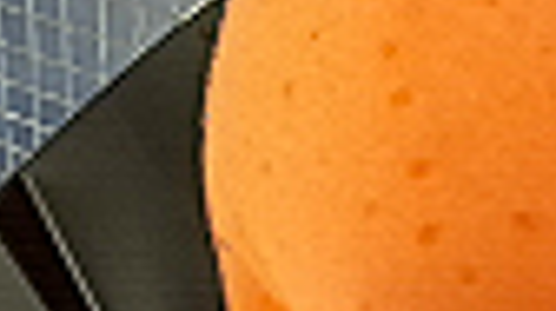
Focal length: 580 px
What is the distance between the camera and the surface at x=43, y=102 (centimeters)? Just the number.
79.1

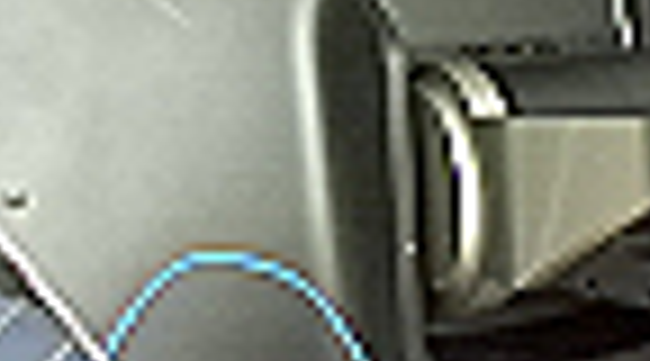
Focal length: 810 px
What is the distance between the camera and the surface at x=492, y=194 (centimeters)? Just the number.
34.8

